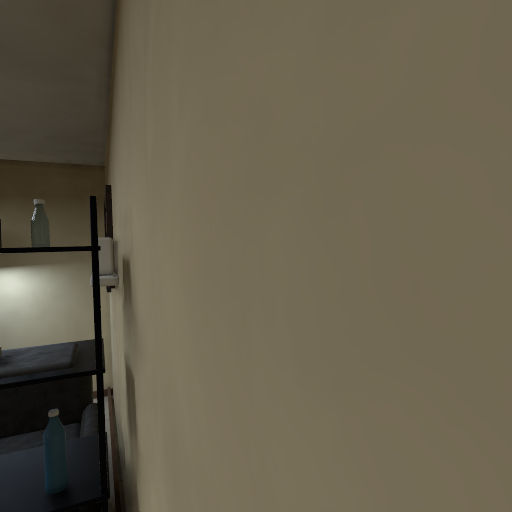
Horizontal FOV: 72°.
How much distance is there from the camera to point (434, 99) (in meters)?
0.117

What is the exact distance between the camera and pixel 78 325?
13.154 feet

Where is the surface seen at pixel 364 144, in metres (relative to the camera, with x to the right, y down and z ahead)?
(0.046, -0.048, 0.149)

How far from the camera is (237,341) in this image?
0.970 feet

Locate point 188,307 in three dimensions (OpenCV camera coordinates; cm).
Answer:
(-8.8, 6.7, 45.5)

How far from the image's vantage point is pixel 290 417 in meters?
0.216

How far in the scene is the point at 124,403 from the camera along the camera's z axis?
76.66 inches

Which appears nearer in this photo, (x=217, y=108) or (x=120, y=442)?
(x=217, y=108)

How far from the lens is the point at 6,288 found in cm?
372.1

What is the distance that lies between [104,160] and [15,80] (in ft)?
6.092

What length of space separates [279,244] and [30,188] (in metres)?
4.411

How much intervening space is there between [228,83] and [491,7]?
226mm

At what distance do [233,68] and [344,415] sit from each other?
0.862ft

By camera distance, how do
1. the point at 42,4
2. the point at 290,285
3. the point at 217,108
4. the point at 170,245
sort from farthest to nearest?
the point at 42,4, the point at 170,245, the point at 217,108, the point at 290,285

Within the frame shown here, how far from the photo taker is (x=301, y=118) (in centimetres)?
19.3

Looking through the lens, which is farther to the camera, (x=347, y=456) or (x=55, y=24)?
(x=55, y=24)

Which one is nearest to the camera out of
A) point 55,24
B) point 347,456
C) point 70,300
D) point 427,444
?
point 427,444

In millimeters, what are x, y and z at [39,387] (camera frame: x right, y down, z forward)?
(-1462, 888, 2352)

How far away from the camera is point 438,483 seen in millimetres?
121

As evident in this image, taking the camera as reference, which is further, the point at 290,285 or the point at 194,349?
the point at 194,349

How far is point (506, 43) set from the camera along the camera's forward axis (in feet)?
0.317

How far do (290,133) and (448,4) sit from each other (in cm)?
10.2

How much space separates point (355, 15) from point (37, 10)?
184.1 cm
